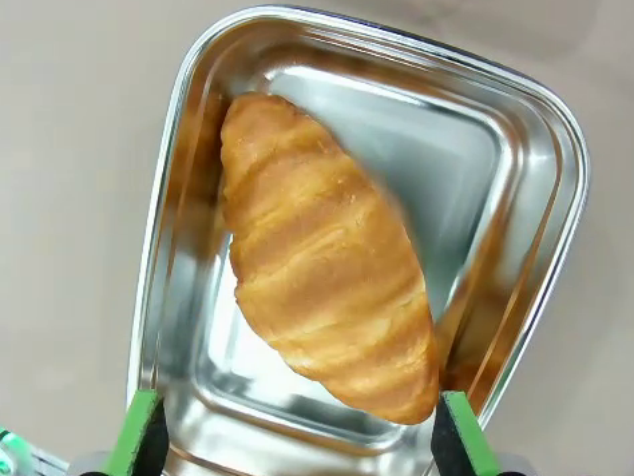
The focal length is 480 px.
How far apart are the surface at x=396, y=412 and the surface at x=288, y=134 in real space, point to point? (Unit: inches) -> About 4.4 in.
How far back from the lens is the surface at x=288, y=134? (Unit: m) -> It's about 0.162 m away.
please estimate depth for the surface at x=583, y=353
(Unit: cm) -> I'd say 20.2 cm.
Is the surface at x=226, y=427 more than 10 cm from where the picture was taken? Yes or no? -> yes
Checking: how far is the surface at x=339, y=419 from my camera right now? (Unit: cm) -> 22.1 cm.
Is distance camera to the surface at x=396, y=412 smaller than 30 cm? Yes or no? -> yes
